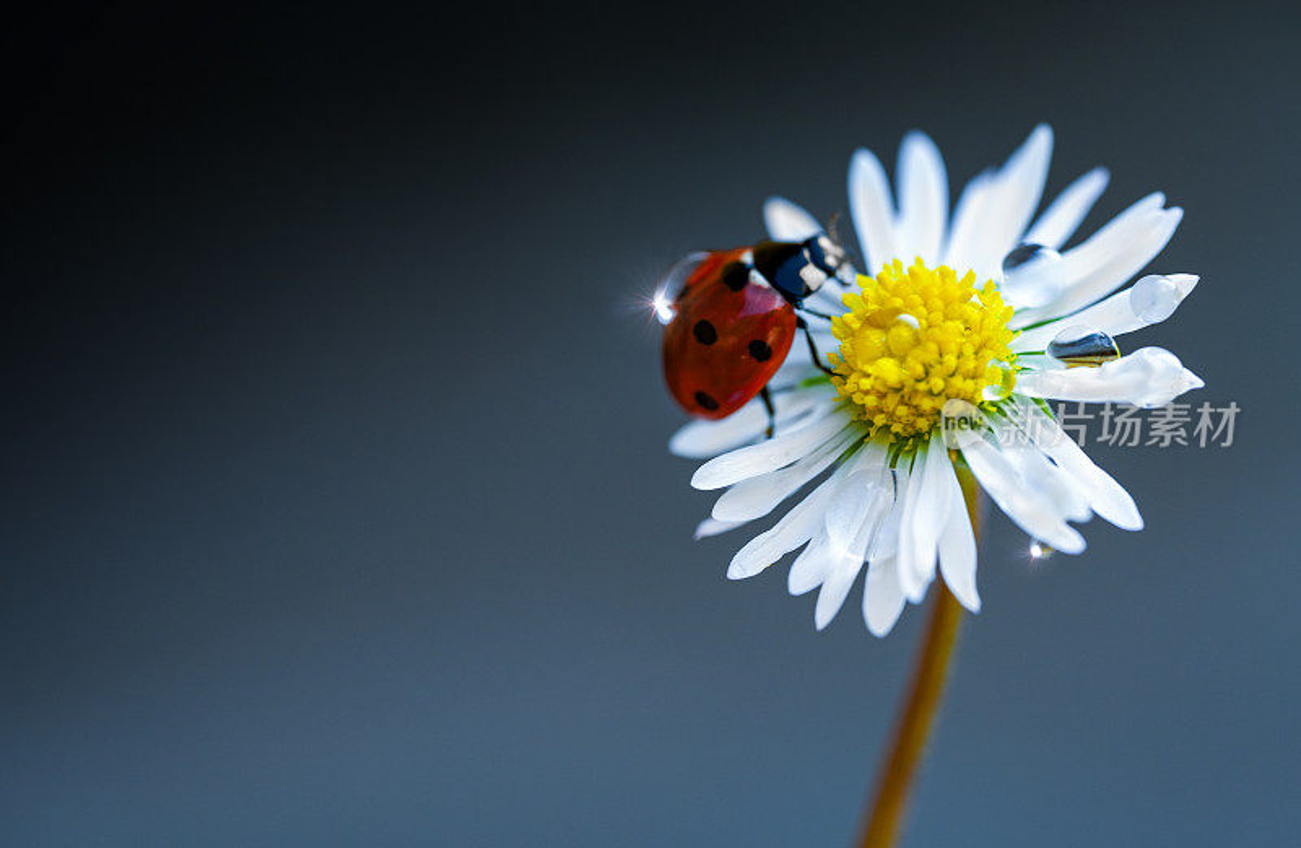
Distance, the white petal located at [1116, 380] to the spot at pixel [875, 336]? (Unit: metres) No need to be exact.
0.01 m.
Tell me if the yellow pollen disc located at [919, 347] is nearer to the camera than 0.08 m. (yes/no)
Yes.
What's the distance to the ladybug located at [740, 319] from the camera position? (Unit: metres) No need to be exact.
0.06 m.
